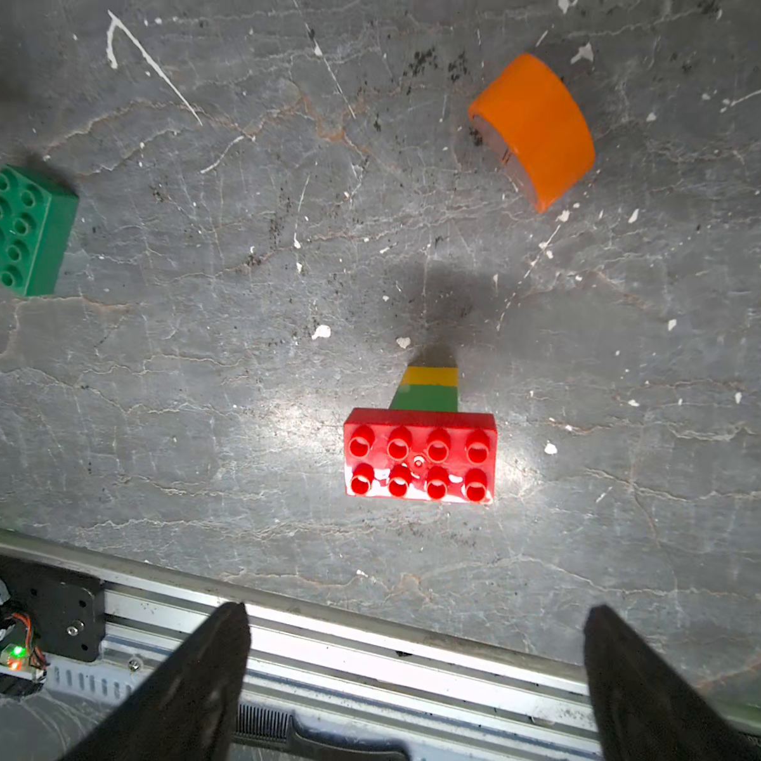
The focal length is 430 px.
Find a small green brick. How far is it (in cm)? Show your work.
Pixel: (31, 212)
Opposite edges: (8, 287), (41, 175)
Span in pixels = √((41 - 8)² + (287 - 175)²) = 117 px
Real span ≈ 6.6 cm
Depth = focal length × real span / span in pixels = 430 × 6.6 / 117 = 24.3 cm
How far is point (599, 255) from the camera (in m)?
0.242
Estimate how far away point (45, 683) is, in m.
0.364
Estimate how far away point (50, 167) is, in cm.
25.8
